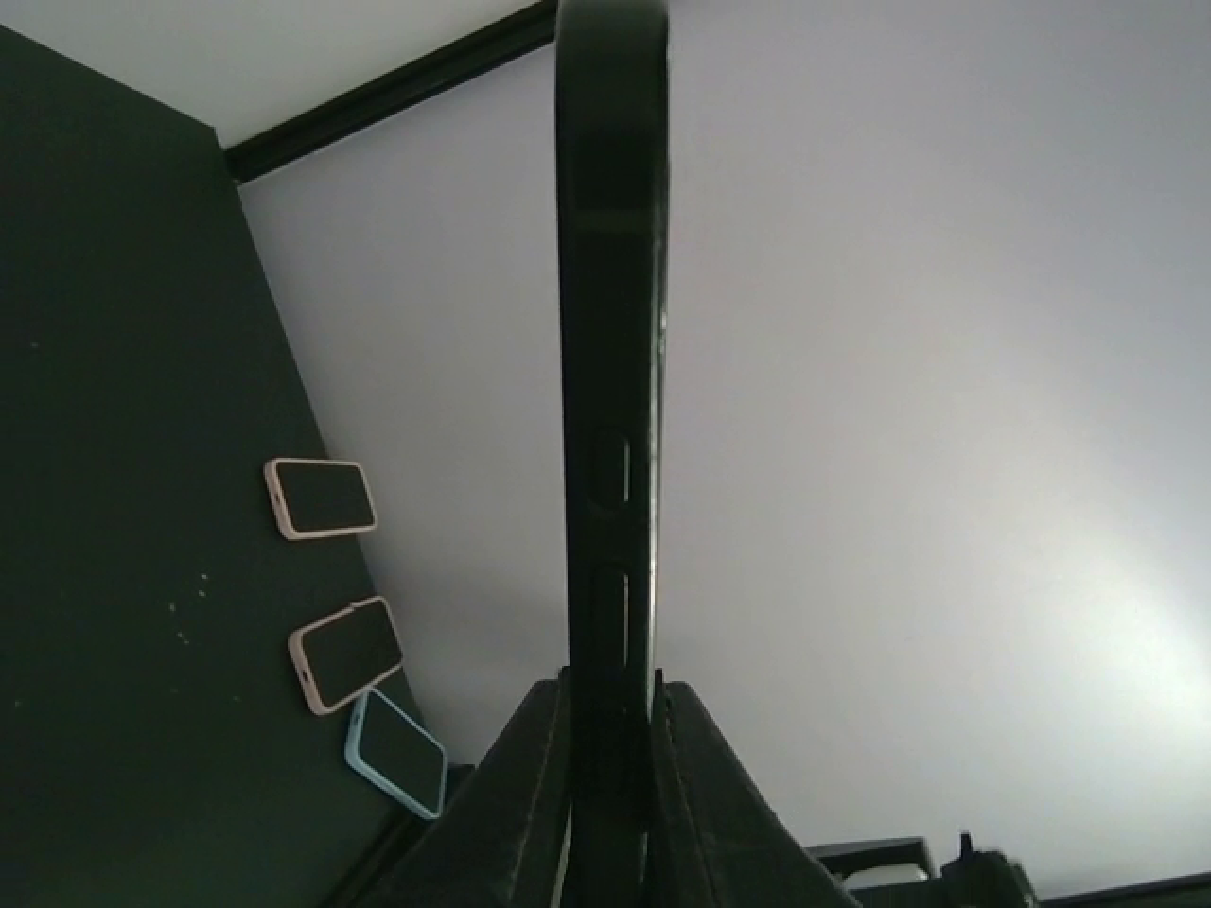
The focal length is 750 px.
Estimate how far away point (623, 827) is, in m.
0.08
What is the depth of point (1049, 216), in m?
0.69
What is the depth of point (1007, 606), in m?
0.73
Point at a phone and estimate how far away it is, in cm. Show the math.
Position in the image: (322, 496)
Edges: (316, 461), (325, 536)
Size in pixels = √((325 − 316)² + (536 − 461)²) = 76 px
True size ≈ 7.6 cm
Depth = focal length × true size ÷ size in pixels = 750 × 7.6 ÷ 76 = 75.0 cm
